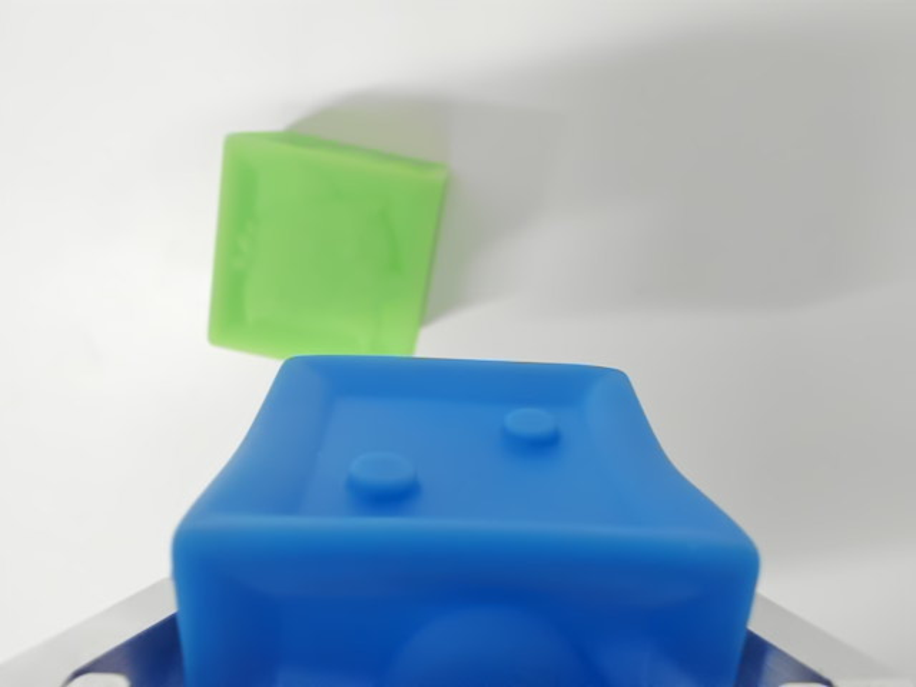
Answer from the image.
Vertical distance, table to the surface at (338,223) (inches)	2.0
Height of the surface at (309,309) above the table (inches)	2.0
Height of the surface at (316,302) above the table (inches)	2.0
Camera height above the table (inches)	9.2
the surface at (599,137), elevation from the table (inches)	0.0
